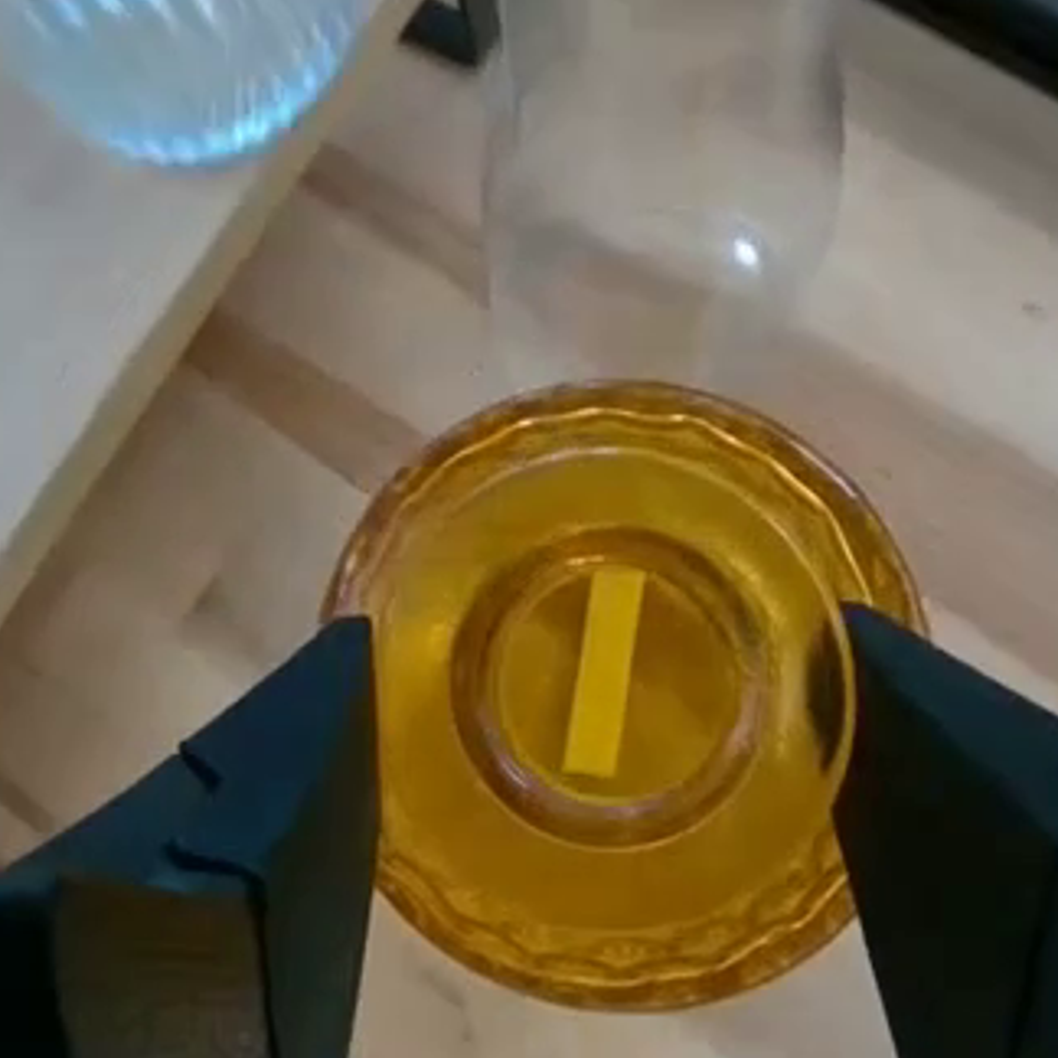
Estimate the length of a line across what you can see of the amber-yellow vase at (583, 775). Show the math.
Physical size ≈ 7.0 cm
Edge pixels: (530, 994), (678, 391)
Size in the image = √((678 − 530)² + (994 − 391)²) = 621 px
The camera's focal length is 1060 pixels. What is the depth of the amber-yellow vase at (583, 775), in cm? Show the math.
Distance from the camera = focal length × physical size / size in the image = 1060 × 7.0 / 621 = 11.9 cm
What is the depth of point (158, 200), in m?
0.173
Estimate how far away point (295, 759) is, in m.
0.073
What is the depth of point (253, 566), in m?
0.210
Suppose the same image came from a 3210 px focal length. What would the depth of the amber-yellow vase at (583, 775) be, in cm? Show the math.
Distance from the camera = focal length × physical size / size in the image = 3210 × 7.0 / 621 = 36.2 cm
